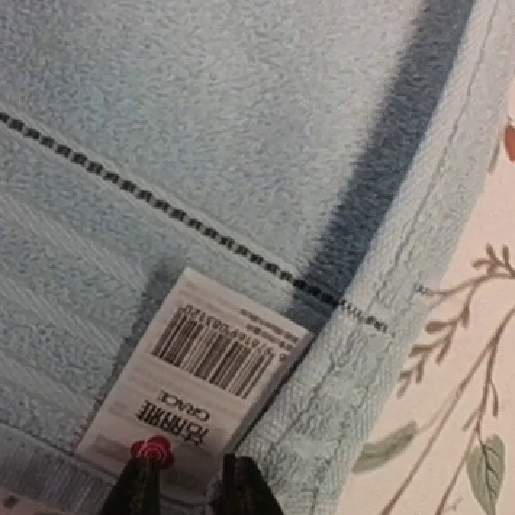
Check whether the towel at (102, 89) sits less than 4.6 centimetres away from the jaw tips. (Y/N)

N

Follow the gripper's pointing line: does it get within 3.5 centimetres of the white label at (205, 360)? (Y/N)

Y

Approach-axis distance from fingertips to the white label at (205, 360), please. (Unit: cm) Digits only.

1.8

